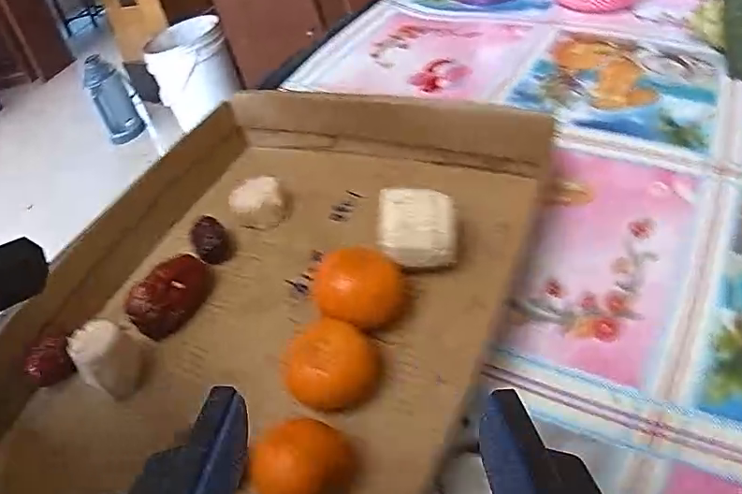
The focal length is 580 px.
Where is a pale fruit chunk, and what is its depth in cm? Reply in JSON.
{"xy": [417, 219], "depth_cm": 23.0}
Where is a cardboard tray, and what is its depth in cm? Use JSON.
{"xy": [7, 460], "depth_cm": 22.1}
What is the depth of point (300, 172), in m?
0.324
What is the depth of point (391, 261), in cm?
22.4
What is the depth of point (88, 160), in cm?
214.1
